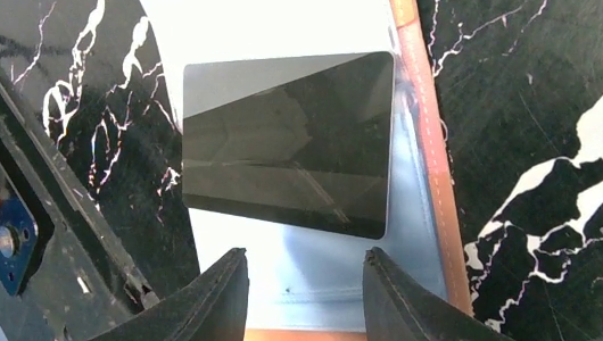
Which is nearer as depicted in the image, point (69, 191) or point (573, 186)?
point (573, 186)

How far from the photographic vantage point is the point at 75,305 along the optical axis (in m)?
0.282

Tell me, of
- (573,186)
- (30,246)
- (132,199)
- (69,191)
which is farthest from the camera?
(30,246)

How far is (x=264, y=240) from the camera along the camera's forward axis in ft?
0.573

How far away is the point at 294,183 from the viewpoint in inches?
6.43

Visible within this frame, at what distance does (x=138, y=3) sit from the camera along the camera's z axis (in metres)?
0.217

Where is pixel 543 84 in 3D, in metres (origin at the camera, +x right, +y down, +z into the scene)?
(0.061, -0.022, 0.125)

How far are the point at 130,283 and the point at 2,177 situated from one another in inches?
4.69

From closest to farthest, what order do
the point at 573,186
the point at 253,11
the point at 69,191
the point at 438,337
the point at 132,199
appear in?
the point at 438,337 → the point at 573,186 → the point at 253,11 → the point at 132,199 → the point at 69,191

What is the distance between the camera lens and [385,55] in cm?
14.4

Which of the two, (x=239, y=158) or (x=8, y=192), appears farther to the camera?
(x=8, y=192)

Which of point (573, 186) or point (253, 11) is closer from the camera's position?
point (573, 186)

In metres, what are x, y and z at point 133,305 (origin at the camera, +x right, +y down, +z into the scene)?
(-0.088, 0.071, 0.256)

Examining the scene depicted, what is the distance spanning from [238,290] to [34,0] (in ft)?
0.750

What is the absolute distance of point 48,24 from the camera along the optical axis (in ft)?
0.860

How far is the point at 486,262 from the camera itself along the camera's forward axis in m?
0.137

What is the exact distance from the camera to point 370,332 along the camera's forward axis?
120 millimetres

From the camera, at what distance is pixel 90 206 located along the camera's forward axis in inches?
10.66

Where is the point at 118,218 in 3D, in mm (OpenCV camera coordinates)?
(-89, 24, 242)

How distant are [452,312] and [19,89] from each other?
284 mm

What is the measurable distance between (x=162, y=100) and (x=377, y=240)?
11.6 centimetres

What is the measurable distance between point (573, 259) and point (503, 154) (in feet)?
0.107

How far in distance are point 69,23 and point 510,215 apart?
0.738 ft
